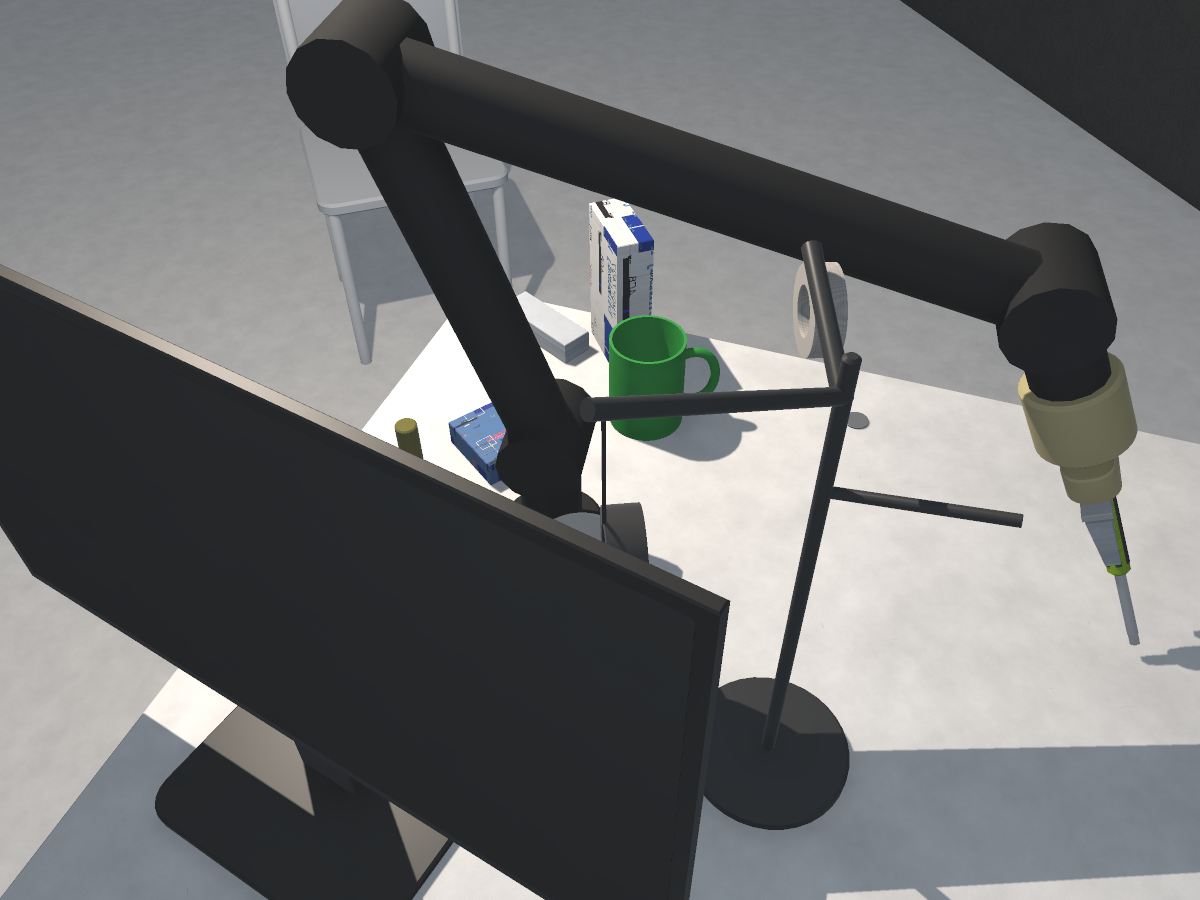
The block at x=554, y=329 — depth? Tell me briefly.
Looks like 1148 mm.
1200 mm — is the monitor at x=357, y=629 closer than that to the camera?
Yep.
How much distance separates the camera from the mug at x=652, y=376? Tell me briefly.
Roughly 994 mm from the viewpoint.
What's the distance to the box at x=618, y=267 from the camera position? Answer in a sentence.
It's roughly 1025 mm from the lens.
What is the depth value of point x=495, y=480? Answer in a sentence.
The depth is 1011 mm.
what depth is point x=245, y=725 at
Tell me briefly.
About 812 mm.
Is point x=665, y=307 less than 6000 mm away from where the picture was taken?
Yep.
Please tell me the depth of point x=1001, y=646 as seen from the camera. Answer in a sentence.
It's roughly 872 mm from the lens.
